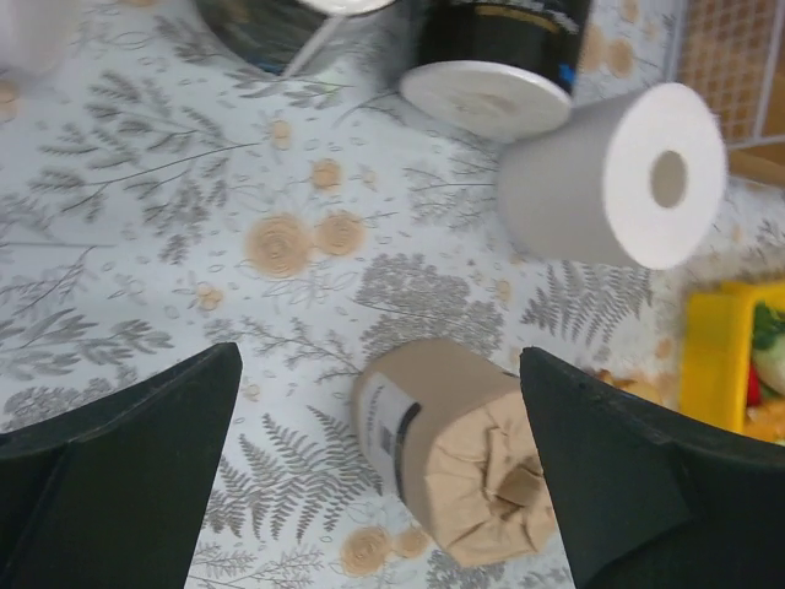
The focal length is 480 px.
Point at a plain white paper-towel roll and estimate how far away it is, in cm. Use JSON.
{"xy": [622, 187], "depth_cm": 27.7}
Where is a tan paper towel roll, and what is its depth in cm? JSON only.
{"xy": [439, 420], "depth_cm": 24.8}
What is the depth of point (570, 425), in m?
0.110
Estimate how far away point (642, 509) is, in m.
0.080
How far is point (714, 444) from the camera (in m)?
0.073
